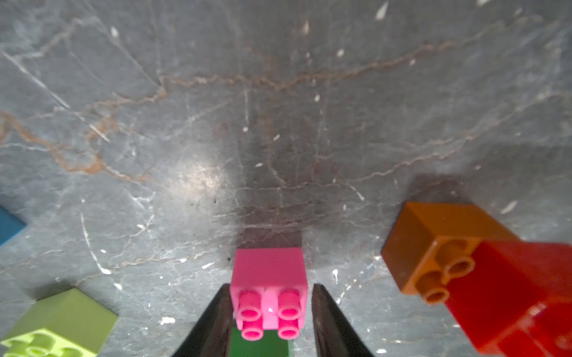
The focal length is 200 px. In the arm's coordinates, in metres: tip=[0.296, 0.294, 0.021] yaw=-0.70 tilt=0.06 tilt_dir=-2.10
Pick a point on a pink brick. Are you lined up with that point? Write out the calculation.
Pink brick: at (269, 284)
Spot straight below the gripper: (276, 293)
Gap right in the picture: about -0.003 m
Gap up in the picture: about 0.016 m
Picture right, in the arm's axes = (cos(yaw), sin(yaw)) = (cos(-0.70), sin(-0.70)) = (0.765, -0.644)
Picture up, in the arm's axes = (-sin(yaw), cos(yaw)) = (0.644, 0.765)
Move = gap right * picture right + gap up * picture up = -0.003 * (0.765, -0.644) + 0.016 * (0.644, 0.765) = (0.008, 0.014) m
Goal = tip + move = (0.296, 0.294) + (0.008, 0.014) = (0.304, 0.308) m
Length of the move = sqrt(0.008^2 + 0.014^2) = 0.016 m
Lined up (within 0.02 m)? 0.016 < 0.02, so yes
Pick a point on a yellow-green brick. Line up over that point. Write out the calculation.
Yellow-green brick: at (64, 327)
Spot straight below the gripper: (276, 293)
Gap right in the picture: about -0.105 m
Gap up in the picture: about -0.019 m
Picture right, in the arm's axes = (cos(yaw), sin(yaw)) = (cos(-0.70), sin(-0.70)) = (0.765, -0.644)
Picture up, in the arm's axes = (-sin(yaw), cos(yaw)) = (0.644, 0.765)
Move = gap right * picture right + gap up * picture up = -0.105 * (0.765, -0.644) + (-0.019) * (0.644, 0.765) = (-0.093, 0.053) m
Goal = tip + move = (0.296, 0.294) + (-0.093, 0.053) = (0.203, 0.347) m
Length of the move = sqrt((-0.093)^2 + 0.053^2) = 0.107 m
Lined up before the move (within 0.02 m)? 0.107 >= 0.02, so no
